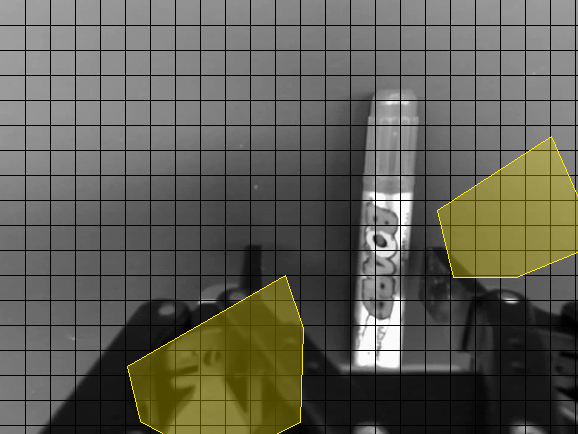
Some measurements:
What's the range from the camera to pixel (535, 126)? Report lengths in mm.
Approx. 165 mm
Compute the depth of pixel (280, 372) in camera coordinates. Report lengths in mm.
Approx. 86 mm
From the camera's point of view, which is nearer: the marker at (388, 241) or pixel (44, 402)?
The marker at (388, 241)
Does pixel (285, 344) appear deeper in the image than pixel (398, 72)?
No
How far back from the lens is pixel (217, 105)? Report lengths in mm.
Approx. 158 mm
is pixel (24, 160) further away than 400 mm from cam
No
